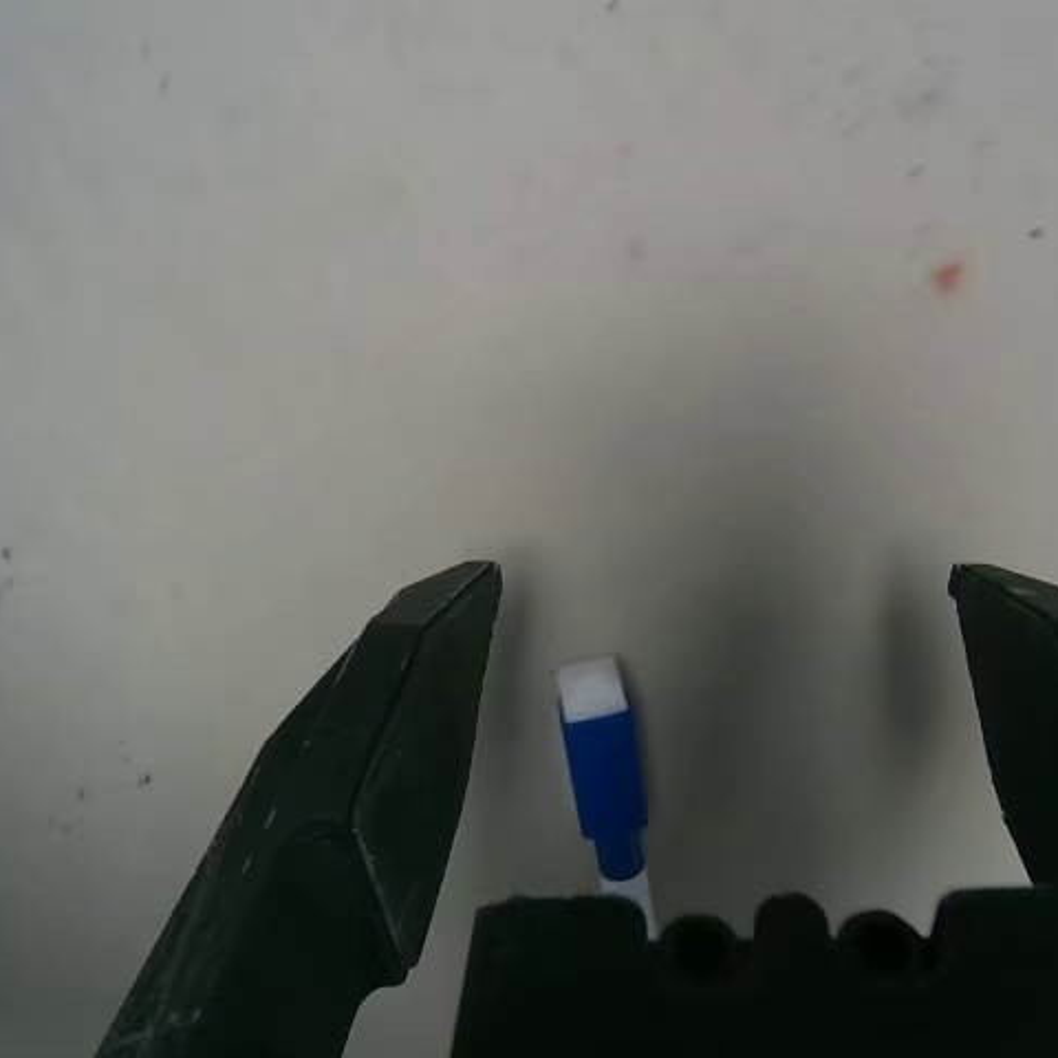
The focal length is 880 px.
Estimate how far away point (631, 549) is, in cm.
16.4
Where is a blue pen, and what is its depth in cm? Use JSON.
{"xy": [598, 772], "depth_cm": 16.0}
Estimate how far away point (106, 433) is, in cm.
14.2
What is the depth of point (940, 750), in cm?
18.7
